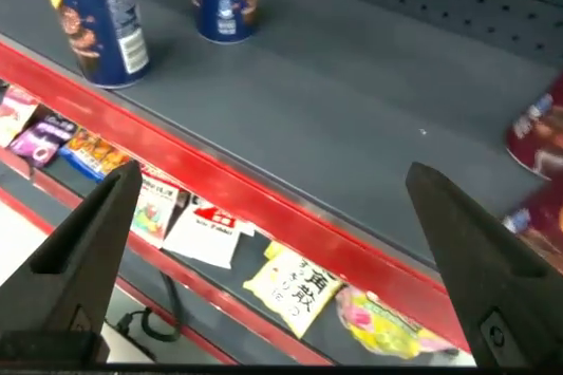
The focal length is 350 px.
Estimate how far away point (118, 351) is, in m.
0.986
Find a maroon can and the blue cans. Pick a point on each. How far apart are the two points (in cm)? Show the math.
Maroon can: pixel (554, 132), depth ≈ 25.9 cm
Blue cans: pixel (105, 37), depth ≈ 26.8 cm
Offset across the image ≈ 34.8 cm
Depth offset = 26.8 - 25.9 = 0.9 cm
Distance = sqrt(offset across the image^2 + depth offset^2) = sqrt(34.8^2 + 0.9^2) = 34.8 cm
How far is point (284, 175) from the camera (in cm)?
27.1
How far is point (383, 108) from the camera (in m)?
0.320
